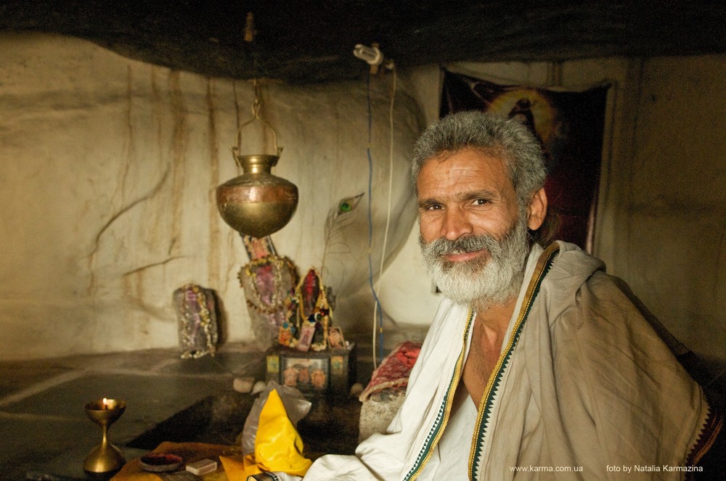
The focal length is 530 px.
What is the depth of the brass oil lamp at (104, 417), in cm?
222.7
